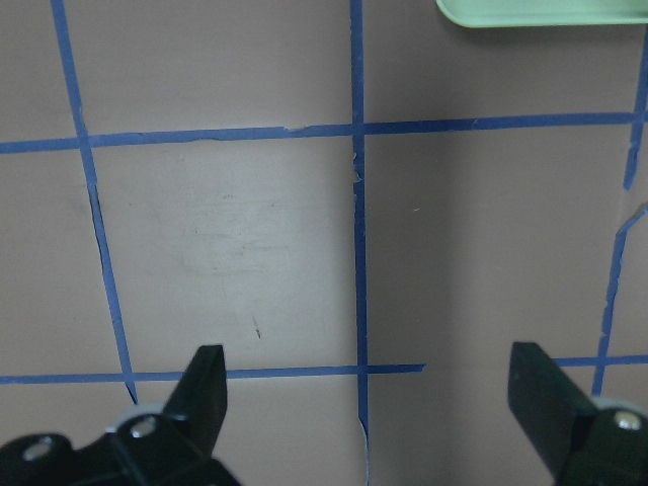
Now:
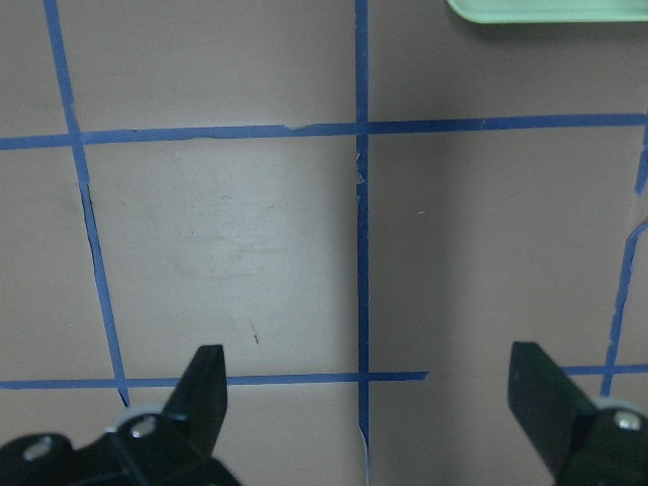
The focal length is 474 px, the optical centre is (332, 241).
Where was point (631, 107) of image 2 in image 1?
[618, 106]
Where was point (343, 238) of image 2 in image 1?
[341, 235]
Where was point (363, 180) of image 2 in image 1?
[360, 179]
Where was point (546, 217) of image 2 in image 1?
[537, 213]
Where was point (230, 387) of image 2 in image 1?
[232, 382]
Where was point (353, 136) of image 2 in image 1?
[350, 136]
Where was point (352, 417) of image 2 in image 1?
[352, 409]
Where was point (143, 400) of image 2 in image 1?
[149, 394]
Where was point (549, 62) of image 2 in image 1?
[537, 63]
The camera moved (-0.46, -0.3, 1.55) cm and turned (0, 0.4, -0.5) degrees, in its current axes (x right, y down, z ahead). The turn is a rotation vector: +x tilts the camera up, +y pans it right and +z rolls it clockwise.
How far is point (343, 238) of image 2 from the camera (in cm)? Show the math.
In image 1: (341, 235)
Lens distortion: small
Without the rotation = (341, 235) rotated by (0, -0.4, 0.5) degrees = (338, 235)
Parallax in x = 338 - 343 = -5 px, too small to triangulate
Estimated depth: about 42.0 cm
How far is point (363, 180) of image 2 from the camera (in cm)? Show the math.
In image 1: (360, 179)
Lens distortion: small
Without the rotation = (360, 179) rotated by (0, -0.4, 0.5) degrees = (357, 179)
Parallax in x = 357 - 363 = -6 px, too small to triangulate
Estimated depth: about 40.5 cm
